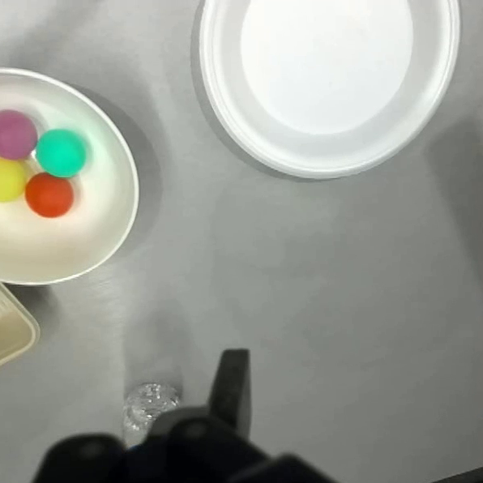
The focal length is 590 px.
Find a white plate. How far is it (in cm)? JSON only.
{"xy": [331, 65], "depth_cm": 52.6}
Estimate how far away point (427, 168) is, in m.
0.59
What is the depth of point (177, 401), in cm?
66.2
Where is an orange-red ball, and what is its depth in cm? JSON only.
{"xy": [49, 194], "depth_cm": 49.7}
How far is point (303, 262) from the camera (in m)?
0.62
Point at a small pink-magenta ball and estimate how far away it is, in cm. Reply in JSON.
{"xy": [10, 134], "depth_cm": 46.9}
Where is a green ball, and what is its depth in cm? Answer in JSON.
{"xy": [61, 153], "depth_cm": 48.0}
